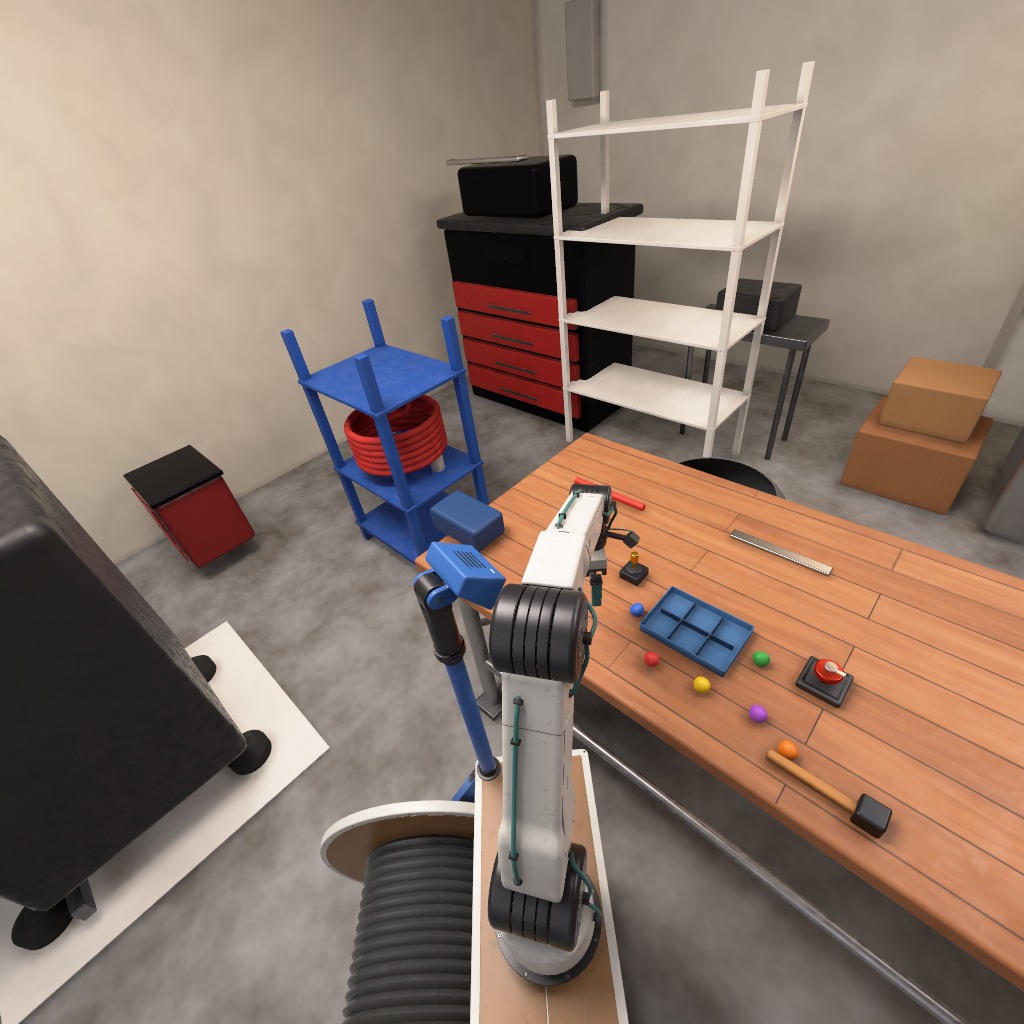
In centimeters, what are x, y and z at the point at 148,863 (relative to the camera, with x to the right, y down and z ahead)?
(-127.8, 123.6, 178.9)

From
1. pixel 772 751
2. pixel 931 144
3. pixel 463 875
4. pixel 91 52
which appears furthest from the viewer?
pixel 931 144

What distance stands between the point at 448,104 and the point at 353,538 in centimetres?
315.3

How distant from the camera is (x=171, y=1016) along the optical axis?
147.5 centimetres

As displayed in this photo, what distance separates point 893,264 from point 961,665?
3142 mm

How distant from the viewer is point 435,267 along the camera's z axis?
4.034 meters

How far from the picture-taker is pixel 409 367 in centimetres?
237.1

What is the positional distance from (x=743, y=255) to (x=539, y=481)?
10.091 ft

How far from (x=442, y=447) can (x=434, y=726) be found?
1.279 m

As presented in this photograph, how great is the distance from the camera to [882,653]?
1.158 m

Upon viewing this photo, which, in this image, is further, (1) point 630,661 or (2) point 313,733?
(2) point 313,733

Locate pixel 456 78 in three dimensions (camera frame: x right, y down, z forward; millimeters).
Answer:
(-392, -3065, 3597)

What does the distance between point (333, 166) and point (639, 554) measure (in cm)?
326.0

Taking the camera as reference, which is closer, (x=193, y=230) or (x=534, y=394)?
(x=193, y=230)

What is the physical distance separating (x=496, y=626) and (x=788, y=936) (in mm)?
1596

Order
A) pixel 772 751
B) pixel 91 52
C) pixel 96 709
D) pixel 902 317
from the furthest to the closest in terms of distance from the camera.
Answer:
1. pixel 902 317
2. pixel 91 52
3. pixel 96 709
4. pixel 772 751

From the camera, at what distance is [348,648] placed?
242.9cm

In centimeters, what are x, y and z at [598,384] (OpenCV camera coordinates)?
(56.6, -83.4, 333.0)

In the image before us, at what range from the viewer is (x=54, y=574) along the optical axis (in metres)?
1.241

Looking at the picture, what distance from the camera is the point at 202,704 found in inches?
65.83

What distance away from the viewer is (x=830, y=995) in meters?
1.350

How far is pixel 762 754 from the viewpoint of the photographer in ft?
3.348

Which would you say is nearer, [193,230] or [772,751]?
[772,751]
